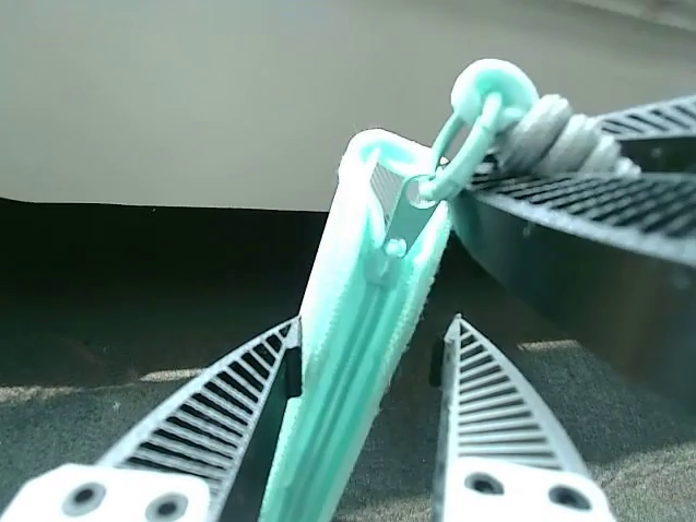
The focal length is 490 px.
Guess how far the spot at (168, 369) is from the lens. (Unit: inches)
15

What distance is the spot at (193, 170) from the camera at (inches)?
13

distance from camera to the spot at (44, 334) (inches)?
15

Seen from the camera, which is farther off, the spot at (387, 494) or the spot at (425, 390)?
spot at (425, 390)

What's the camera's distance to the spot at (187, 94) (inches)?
12

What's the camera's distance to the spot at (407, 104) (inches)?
14

